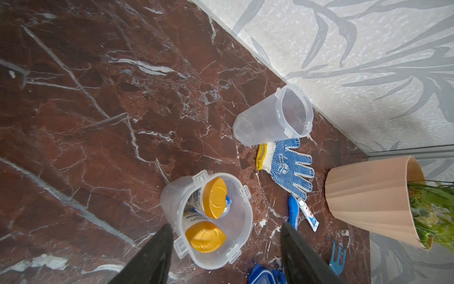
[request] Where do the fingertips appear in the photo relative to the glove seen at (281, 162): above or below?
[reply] The fingertips appear below the glove seen at (281, 162) in the photo.
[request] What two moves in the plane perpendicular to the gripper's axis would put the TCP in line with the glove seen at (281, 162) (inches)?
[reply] The sideways and vertical offset from the gripper's axis to the glove seen at (281, 162) is 5.6 in to the right and 5.5 in down.
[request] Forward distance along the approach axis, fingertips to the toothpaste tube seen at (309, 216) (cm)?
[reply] Roughly 23.0 cm.
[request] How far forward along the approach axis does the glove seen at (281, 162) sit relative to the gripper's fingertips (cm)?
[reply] 27.6 cm more.
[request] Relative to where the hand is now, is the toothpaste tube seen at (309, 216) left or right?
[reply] Hmm, right.
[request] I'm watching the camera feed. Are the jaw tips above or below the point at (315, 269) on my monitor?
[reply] In the image, the jaw tips are above the point at (315, 269).
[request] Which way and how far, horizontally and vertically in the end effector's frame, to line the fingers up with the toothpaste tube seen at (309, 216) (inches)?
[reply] The gripper should go 8.8 in to the right and 10.6 in down.
